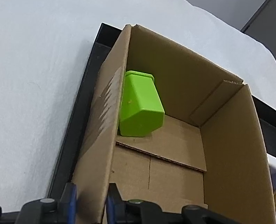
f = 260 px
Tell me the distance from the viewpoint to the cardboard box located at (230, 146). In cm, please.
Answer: 27.1 cm
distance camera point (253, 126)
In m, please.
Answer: 0.249 m
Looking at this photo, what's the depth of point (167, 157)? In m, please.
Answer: 0.278 m
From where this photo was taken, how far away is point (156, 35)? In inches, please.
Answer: 9.7 in
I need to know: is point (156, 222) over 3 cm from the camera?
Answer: yes
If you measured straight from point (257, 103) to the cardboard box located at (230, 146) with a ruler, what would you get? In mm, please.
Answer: 219 mm
